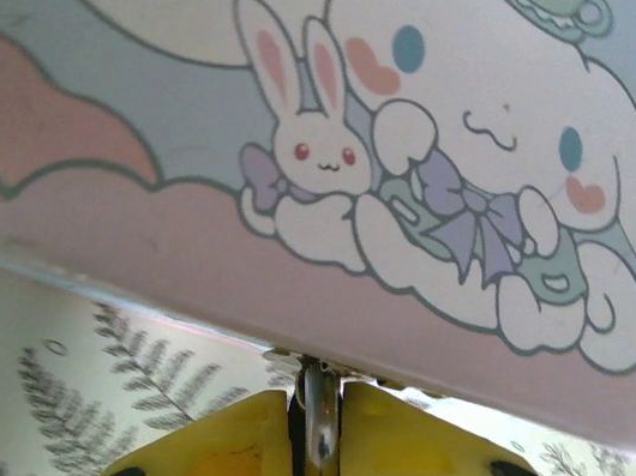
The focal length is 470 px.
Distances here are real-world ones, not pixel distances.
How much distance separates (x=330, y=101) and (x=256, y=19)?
0.045 ft

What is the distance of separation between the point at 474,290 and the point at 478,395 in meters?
0.014

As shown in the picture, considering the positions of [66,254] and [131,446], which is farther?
[131,446]

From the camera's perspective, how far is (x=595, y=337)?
0.074m

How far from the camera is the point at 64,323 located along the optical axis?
108mm

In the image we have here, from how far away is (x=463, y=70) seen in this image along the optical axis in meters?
0.074

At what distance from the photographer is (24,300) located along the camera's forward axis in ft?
0.344

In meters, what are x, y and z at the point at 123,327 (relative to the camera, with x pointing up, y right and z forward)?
(-0.022, -0.048, 0.113)

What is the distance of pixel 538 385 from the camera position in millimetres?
68

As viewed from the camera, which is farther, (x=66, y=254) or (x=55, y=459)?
(x=55, y=459)

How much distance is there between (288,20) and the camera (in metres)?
0.060

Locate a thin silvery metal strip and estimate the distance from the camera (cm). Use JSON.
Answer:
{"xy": [322, 427], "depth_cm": 6.9}

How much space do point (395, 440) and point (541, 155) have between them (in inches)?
2.04

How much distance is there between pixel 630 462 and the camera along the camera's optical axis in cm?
18.1

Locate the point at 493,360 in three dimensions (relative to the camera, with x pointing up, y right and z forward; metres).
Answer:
(-0.017, 0.024, 0.065)

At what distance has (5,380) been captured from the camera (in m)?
0.101

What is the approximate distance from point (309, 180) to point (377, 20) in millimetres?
28
